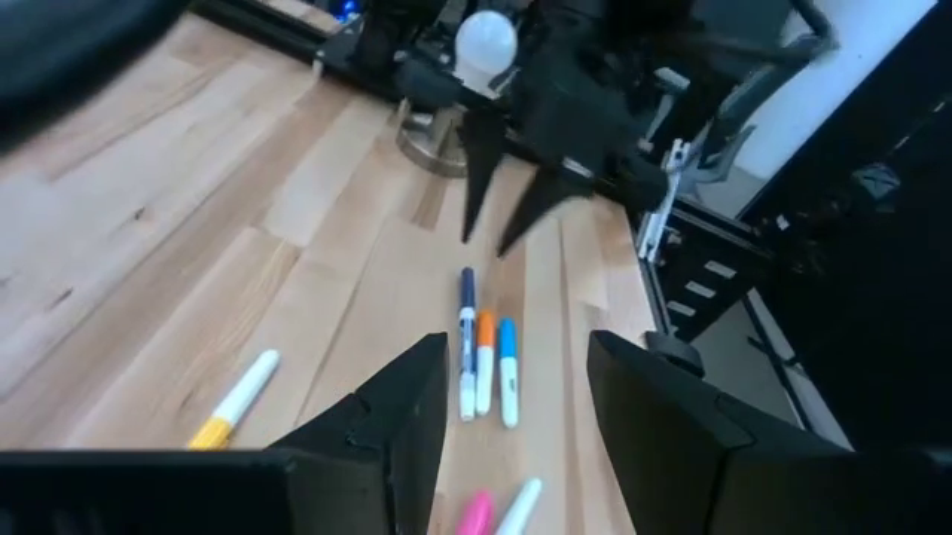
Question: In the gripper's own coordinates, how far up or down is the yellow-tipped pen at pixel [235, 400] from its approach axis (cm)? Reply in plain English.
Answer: About 9.0cm down.

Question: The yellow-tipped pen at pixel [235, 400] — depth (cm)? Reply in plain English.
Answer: The depth is 24.4cm.

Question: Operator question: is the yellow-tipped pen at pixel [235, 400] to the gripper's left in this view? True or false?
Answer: True.

